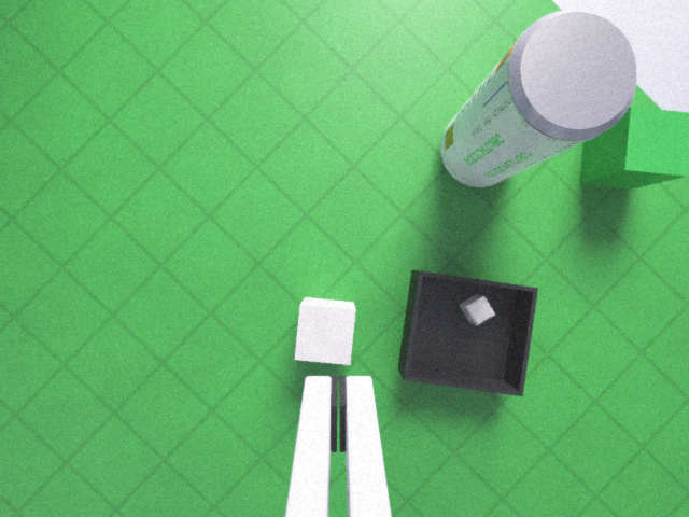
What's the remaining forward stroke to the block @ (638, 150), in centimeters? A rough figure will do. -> Something like 14 centimeters.
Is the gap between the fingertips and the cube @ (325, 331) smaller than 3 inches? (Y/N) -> N
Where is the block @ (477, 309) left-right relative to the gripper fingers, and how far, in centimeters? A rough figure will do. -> It comes to 11 centimeters to the right.
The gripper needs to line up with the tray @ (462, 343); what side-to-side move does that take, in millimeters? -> Estimate: 105 millimeters to the right.
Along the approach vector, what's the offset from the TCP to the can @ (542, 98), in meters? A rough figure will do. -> 0.07 meters ahead.
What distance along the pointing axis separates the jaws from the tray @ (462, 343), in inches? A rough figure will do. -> Still 5 inches.
